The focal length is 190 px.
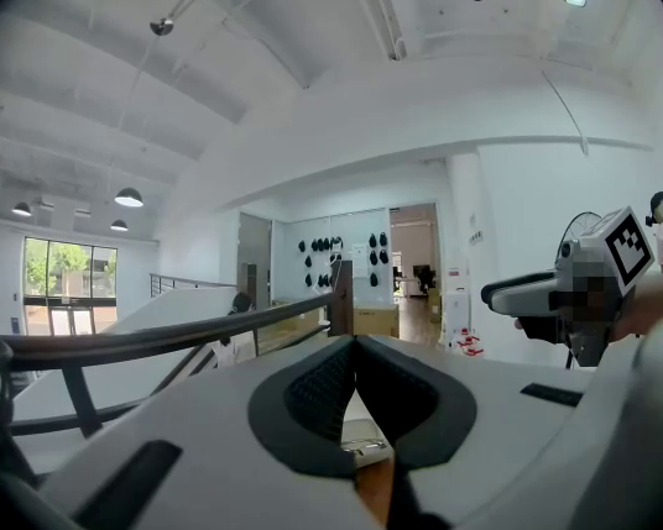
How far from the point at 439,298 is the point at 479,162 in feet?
9.761

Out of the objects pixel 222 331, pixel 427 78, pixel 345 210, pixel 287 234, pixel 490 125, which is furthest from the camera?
pixel 287 234

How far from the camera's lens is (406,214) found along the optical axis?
5.676 metres

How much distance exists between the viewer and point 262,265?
3873 millimetres

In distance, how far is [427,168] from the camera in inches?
112.32

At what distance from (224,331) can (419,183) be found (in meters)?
3.475

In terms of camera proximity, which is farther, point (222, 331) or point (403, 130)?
point (403, 130)

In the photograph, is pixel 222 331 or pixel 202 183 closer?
pixel 222 331

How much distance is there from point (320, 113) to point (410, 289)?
218.23 inches

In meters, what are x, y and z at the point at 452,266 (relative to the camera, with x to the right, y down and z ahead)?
(1.480, 0.042, 2.036)

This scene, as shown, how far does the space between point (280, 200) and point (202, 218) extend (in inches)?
68.19

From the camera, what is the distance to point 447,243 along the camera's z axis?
271.1 centimetres

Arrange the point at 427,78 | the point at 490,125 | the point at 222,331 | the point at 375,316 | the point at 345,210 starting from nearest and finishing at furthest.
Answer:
the point at 222,331, the point at 490,125, the point at 427,78, the point at 375,316, the point at 345,210

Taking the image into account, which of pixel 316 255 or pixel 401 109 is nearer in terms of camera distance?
pixel 401 109

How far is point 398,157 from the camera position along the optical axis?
53.57 inches

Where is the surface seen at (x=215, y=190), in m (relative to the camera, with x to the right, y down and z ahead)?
(-1.857, -1.129, 2.599)

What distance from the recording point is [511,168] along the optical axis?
88.8 centimetres

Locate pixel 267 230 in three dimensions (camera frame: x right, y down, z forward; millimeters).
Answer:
(-1411, -744, 3992)

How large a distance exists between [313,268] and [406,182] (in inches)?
99.20

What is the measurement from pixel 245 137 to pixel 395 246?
5.285 m

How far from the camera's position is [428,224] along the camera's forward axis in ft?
18.127

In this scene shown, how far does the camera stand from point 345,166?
154.1cm

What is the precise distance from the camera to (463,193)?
1810mm
